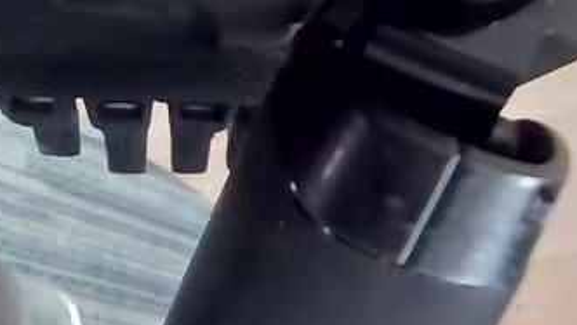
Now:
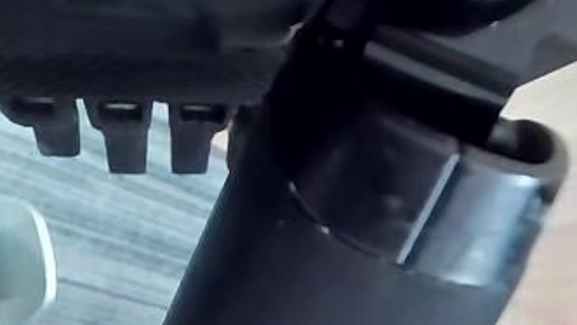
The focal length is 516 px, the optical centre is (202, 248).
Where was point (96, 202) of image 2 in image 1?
[56, 237]
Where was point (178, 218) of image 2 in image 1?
[141, 249]
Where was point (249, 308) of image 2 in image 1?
on the gripper
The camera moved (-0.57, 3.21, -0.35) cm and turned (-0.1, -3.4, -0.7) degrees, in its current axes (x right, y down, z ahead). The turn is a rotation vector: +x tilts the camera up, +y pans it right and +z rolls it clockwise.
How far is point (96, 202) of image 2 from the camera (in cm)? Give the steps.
Same point in image 1: (56, 237)
Lens distortion: small
With the camera's turn undone = (56, 237) rotated by (0.1, 3.4, 0.7) degrees = (89, 235)
Disparity in y = 235 - 202 = 33 px
Pixels from centre = 235 - 248 = -13 px
Depth = (focal length * move down - pixels from centre * move ahead) / disparity = (516 * 3.21 - (-13) * (-0.35)) / 33 = (1656.36 - 4.55) / 33 = 1651.81 / 33 = 50.1 cm
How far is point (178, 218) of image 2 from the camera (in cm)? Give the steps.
Same point in image 1: (141, 249)
Lens distortion: small
With the camera's turn undone = (141, 249) rotated by (0.1, 3.4, 0.7) degrees = (172, 248)
Disparity in y = 248 - 218 = 30 px
Pixels from centre = 248 - 248 = 0 px
Depth = (focal length * move down - pixels from centre * move ahead) / disparity = (516 * 3.21 - 0 * (-0.35)) / 30 = (1656.36 - 0) / 30 = 1656.36 / 30 = 55.2 cm
